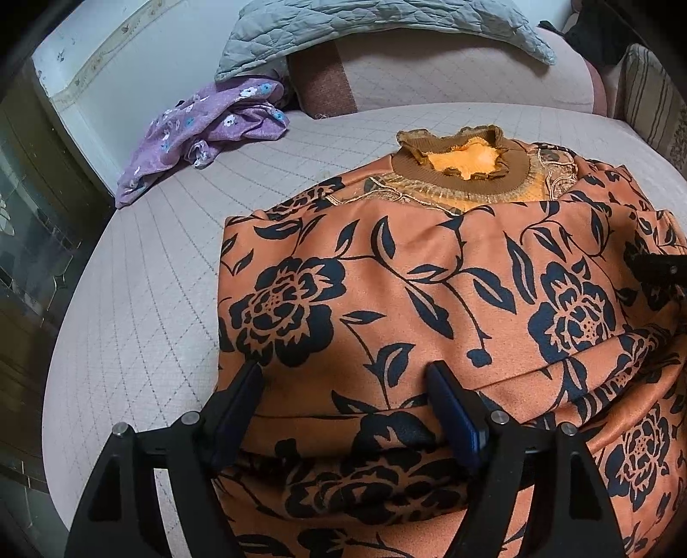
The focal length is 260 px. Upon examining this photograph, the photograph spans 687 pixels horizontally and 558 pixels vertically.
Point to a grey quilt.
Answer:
[365, 26]

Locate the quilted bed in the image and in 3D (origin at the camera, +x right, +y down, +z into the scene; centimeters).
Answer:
(142, 309), at (-21.2, 1.6, 22.1)

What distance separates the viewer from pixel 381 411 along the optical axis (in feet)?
0.336

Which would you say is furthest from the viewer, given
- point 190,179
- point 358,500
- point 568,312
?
point 190,179

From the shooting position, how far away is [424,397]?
104mm

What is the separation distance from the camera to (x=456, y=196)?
187mm

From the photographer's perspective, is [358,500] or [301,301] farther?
[301,301]

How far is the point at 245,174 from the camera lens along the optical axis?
0.323 meters

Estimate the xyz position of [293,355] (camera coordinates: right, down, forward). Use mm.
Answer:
(-23, 29, 122)

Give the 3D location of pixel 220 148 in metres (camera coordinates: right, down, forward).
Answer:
(-0.222, -0.267, 0.390)

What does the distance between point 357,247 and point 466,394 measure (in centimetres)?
10.3

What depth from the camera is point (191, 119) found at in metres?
0.343

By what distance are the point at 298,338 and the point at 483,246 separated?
11.4 cm

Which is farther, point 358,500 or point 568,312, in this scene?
point 568,312

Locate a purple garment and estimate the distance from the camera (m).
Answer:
(201, 128), 0.338 m

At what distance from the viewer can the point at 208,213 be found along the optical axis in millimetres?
288

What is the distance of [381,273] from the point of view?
14.2 centimetres

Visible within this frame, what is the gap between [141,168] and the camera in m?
0.399

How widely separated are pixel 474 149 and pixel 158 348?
35.0cm
